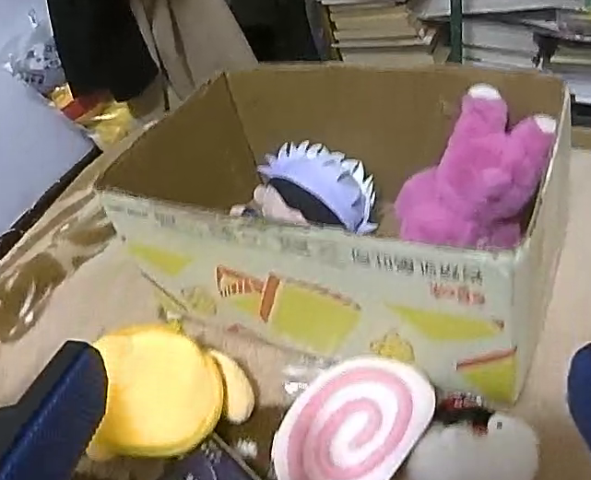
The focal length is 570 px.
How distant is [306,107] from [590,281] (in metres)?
0.220

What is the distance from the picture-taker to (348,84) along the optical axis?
1.164ft

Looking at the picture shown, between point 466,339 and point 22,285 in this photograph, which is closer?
point 466,339

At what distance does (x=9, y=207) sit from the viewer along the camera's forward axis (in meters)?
1.243

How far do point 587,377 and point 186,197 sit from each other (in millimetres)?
328

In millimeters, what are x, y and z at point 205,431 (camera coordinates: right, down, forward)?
(-49, 103, 290)

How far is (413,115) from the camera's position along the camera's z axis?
1.133 feet

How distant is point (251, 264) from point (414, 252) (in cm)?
9.5

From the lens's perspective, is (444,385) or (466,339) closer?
(466,339)

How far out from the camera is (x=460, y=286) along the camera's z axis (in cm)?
22.1

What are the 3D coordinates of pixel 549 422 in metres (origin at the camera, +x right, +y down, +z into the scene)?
(0.127, 0.096, 0.260)

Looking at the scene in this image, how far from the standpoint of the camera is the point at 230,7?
44.55 inches

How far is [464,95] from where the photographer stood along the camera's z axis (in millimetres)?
319

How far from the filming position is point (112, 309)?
0.407 m

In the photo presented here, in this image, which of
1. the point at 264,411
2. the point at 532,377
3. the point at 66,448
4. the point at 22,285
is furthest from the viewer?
the point at 22,285

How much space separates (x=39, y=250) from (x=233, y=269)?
0.322 meters

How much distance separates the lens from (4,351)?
425 millimetres

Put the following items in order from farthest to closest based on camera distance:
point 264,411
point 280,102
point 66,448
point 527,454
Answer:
point 280,102
point 264,411
point 527,454
point 66,448

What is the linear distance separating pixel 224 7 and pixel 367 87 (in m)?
0.804

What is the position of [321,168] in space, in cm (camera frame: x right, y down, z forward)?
(1.7, -4.7, 37.0)

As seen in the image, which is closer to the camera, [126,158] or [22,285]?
[126,158]

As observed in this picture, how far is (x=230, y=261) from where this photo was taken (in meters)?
0.294

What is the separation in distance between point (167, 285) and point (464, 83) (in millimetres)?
220
